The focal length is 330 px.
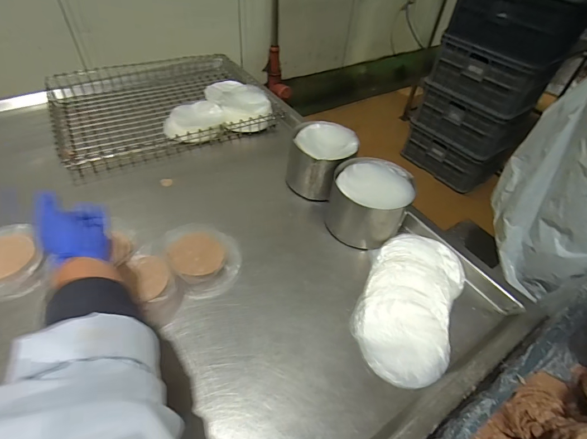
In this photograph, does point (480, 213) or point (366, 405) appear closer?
point (366, 405)

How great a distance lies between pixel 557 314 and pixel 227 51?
211.0 cm

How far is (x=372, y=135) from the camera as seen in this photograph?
2523 millimetres

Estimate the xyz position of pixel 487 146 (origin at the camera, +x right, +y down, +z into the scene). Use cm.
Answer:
(97.4, -36.6, 165.8)

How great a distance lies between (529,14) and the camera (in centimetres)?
129.9

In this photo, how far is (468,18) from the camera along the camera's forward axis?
1.488 meters

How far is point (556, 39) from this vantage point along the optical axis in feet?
4.257

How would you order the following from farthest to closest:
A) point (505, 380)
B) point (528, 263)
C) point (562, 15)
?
point (562, 15) > point (528, 263) > point (505, 380)

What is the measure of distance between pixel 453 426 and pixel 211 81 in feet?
3.452

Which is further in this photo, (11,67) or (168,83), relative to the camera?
(11,67)

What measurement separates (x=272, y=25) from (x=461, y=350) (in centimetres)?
211.7

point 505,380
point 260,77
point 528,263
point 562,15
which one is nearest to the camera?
point 505,380

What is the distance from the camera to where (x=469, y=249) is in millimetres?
1331

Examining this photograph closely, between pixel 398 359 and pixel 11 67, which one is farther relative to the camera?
pixel 11 67

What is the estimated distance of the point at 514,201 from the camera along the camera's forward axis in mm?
873

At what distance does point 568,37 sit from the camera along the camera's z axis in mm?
1320

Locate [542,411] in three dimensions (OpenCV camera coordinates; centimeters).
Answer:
(43.0, 33.2, 57.0)

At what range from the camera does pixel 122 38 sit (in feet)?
5.661

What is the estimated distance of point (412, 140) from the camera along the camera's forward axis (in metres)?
1.995

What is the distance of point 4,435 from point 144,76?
1.016m

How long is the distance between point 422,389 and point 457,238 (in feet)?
3.510

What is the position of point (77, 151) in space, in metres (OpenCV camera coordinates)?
(-0.483, -0.153, 0.739)

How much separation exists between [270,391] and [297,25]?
2.213 meters
